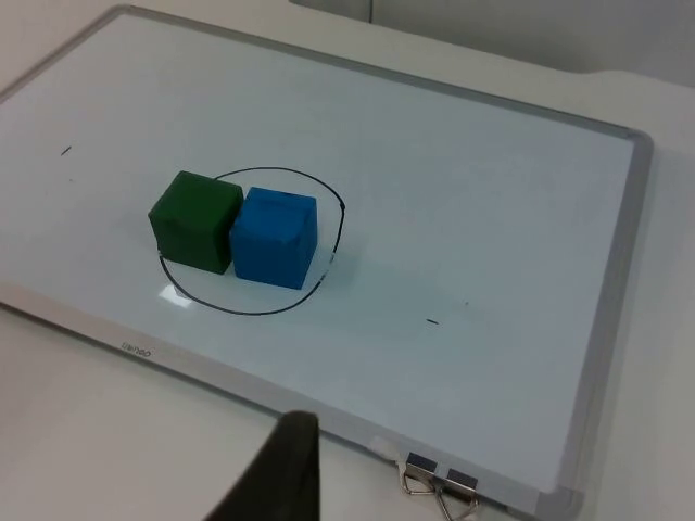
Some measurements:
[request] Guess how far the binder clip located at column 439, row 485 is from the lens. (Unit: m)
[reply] around 0.399 metres
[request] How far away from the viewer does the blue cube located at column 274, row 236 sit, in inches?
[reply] around 17.9 inches
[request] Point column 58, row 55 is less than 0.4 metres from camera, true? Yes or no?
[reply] no
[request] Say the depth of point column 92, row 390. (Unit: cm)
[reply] around 44.0 centimetres
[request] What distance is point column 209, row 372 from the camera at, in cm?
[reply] around 44.6 centimetres
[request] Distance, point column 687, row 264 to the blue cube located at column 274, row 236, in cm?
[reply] around 32.4 centimetres
